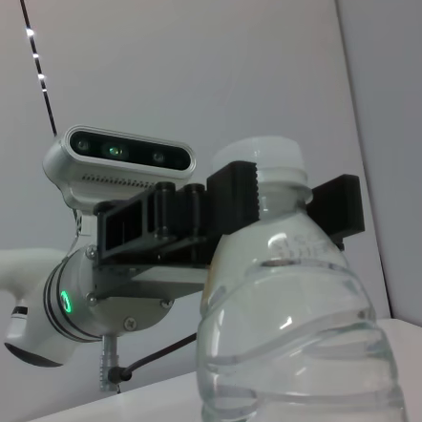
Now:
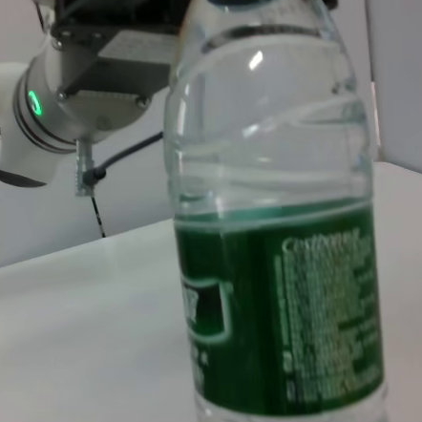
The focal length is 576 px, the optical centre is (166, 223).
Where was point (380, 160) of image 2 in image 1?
[391, 317]
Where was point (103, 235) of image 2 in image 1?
[115, 391]
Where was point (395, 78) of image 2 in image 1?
[398, 239]
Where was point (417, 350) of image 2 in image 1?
out of view
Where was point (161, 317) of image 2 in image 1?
out of view
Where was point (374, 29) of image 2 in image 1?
[374, 193]
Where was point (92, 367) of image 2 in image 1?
out of view
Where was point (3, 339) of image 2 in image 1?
out of view
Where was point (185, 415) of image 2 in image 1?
out of view
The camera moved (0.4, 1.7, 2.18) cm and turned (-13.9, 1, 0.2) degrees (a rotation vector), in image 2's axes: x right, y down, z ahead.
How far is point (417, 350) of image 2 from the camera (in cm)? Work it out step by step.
In image 1: out of view, so can't triangulate
Estimated depth: about 39.8 cm
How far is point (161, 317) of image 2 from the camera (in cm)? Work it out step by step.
In image 1: out of view, so can't triangulate
Estimated depth: about 51.9 cm
